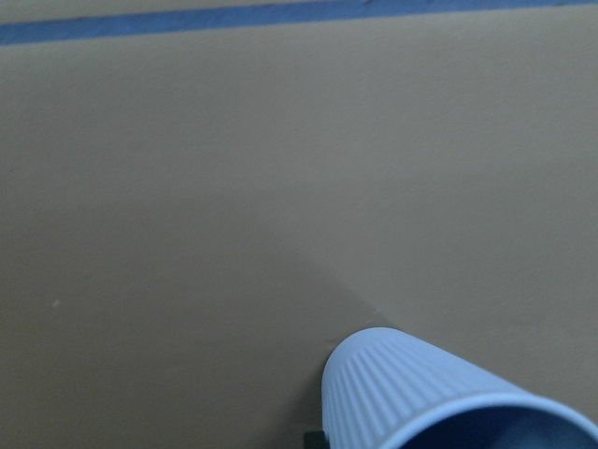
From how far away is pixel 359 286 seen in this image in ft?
0.692

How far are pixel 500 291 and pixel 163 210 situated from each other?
0.168 m

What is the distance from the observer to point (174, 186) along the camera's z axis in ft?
0.676

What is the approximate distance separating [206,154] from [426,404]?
14.3cm

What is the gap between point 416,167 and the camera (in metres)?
0.211

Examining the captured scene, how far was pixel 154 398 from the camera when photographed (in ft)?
0.684

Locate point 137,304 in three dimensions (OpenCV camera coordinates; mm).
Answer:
(-77, 37, 207)

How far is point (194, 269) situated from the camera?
20.8 centimetres

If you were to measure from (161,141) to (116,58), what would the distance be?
0.044m

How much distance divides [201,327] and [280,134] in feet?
0.328

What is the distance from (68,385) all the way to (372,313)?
14.9 cm

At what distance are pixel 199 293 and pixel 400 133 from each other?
0.123 meters

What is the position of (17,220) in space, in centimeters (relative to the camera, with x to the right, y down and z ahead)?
(-13.3, -0.3, 20.4)

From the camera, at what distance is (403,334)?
208 millimetres

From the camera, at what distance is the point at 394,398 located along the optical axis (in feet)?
0.539

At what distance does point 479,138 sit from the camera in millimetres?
211

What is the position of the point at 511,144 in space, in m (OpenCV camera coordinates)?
(0.104, -0.040, 0.212)

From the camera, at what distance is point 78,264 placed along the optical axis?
0.205 m
